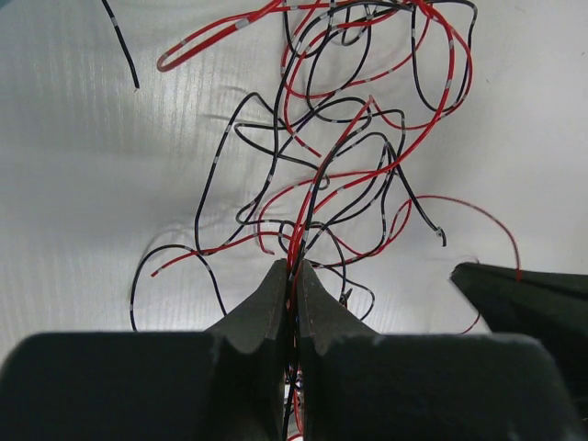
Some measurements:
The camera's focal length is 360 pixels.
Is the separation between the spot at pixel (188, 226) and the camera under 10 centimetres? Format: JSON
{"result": false}
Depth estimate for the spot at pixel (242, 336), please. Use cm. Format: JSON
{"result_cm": 7.3}
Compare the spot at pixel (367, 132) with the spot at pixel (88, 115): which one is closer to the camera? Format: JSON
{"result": "spot at pixel (88, 115)"}
